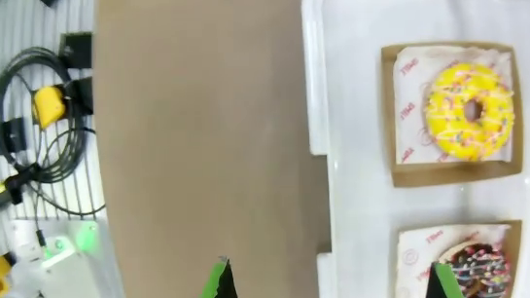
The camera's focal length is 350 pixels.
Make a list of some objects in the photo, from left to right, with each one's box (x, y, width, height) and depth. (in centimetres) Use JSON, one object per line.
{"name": "brown cardboard box", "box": [381, 42, 142, 145], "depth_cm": 34.0}
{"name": "yellow frosted donut", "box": [425, 63, 89, 98], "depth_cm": 30.7}

